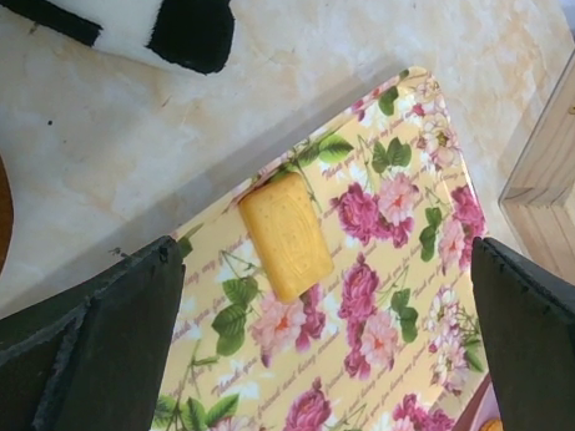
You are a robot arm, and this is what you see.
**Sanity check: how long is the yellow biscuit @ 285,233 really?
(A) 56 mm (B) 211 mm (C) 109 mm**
(A) 56 mm

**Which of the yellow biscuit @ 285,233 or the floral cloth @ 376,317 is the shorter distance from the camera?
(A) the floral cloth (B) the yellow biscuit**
(B) the yellow biscuit

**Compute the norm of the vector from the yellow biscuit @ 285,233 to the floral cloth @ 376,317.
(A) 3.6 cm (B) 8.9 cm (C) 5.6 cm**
(B) 8.9 cm

